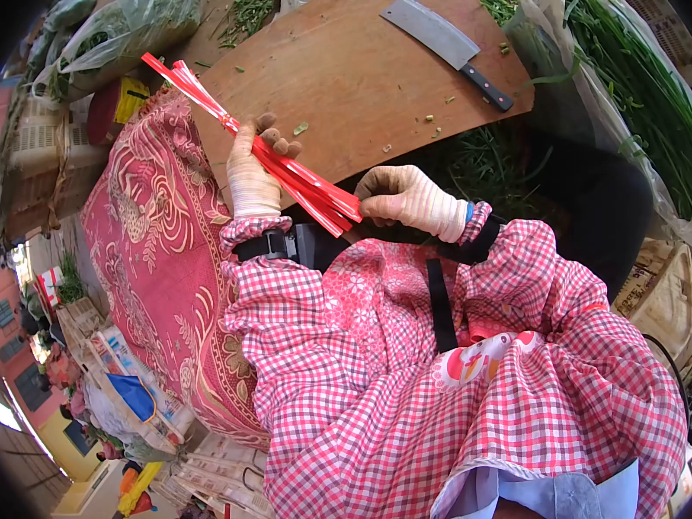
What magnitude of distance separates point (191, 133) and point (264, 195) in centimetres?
39.4

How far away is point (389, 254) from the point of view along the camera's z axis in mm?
590

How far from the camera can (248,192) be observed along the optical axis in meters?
0.29

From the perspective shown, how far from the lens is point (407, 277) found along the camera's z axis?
0.55 meters

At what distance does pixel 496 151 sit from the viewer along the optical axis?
1.692ft

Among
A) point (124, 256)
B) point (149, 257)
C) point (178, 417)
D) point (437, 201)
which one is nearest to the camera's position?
point (437, 201)

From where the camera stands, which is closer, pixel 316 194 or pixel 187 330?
pixel 316 194

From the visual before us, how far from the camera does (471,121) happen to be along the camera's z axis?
0.35 metres

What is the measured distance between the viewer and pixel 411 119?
1.213 feet

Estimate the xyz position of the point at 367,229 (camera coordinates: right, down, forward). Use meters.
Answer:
(0.058, -0.083, 0.725)

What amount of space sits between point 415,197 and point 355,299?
0.16 m

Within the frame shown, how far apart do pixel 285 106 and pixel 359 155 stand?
16.2 cm

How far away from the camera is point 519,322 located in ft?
1.05

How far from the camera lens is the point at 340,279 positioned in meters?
0.39

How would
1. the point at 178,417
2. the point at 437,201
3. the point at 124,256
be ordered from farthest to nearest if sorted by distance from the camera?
the point at 178,417
the point at 124,256
the point at 437,201

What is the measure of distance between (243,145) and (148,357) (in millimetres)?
1041

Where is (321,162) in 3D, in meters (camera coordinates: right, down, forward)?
(-0.043, -0.164, 0.427)

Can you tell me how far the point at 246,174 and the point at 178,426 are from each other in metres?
1.30

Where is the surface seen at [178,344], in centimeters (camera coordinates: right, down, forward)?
(-41.3, 20.3, 53.0)

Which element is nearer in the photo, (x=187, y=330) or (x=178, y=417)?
(x=187, y=330)

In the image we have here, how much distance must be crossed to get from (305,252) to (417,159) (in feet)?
1.38

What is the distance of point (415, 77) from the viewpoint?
34.2 centimetres
